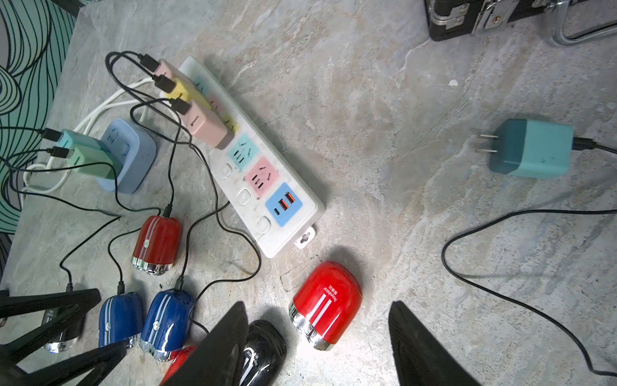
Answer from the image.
Please tell me the depth of the surface at [313, 354] as seen from the camera. Give it in inches.
Answer:
9.0 inches
is the camera less than 20 inches away from the surface at [269, 68]
Return a boolean.
Answer:
true
Is the surface at [430, 371] nearer than 4 inches to the camera or not? Return a boolean.
Answer:
true
The surface at [205, 370] and the surface at [102, 121]: distance in inches?
Answer:
20.6 inches
In the actual world, the surface at [269, 68] is how far from the surface at [430, 371] in inches?
Answer:
13.5 inches
How far into the scene is the surface at [102, 121], counting from the camera in inches?
Answer:
15.9 inches
